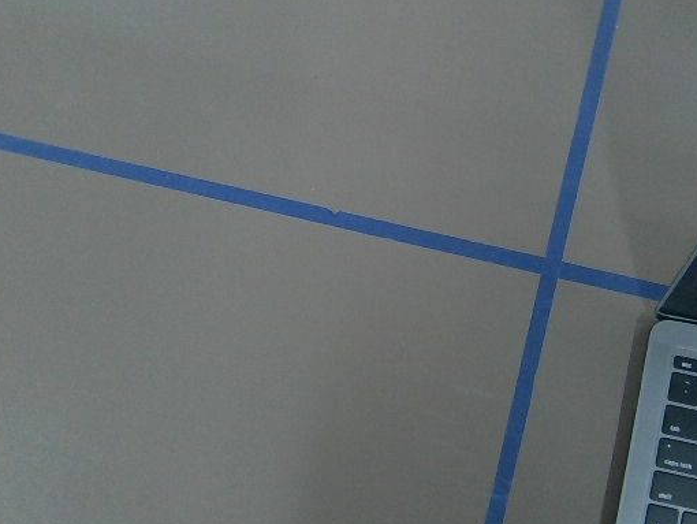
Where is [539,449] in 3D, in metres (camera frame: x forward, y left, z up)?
(0.365, -0.111, -0.109)

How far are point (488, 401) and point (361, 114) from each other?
0.19m

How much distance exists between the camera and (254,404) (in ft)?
1.27

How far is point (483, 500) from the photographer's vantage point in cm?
36.8

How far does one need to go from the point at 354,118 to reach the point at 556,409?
0.21 metres

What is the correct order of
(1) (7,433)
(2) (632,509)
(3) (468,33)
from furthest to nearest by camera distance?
1. (1) (7,433)
2. (3) (468,33)
3. (2) (632,509)

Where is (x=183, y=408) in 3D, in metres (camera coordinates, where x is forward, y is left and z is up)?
(0.393, 0.100, -0.089)

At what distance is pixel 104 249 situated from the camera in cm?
40.5

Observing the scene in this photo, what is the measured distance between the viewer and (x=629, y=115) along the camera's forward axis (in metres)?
0.37

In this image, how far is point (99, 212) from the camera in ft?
1.33

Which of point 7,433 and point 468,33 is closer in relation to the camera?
point 468,33

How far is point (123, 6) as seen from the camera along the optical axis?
411mm

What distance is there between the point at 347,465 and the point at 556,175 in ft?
0.70

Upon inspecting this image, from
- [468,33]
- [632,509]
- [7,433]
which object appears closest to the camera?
[632,509]

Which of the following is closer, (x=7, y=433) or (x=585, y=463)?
(x=585, y=463)

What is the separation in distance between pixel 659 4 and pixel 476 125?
5.09 inches

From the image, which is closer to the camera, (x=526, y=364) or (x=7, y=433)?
(x=526, y=364)

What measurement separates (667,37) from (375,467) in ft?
1.01

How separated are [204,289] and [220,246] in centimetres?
2.8

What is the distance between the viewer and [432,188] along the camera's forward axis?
1.248 feet

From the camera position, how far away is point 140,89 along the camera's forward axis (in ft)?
1.33

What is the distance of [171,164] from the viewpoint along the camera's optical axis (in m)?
0.40

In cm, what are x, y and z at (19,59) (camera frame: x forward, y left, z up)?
(41.8, 21.2, 13.1)
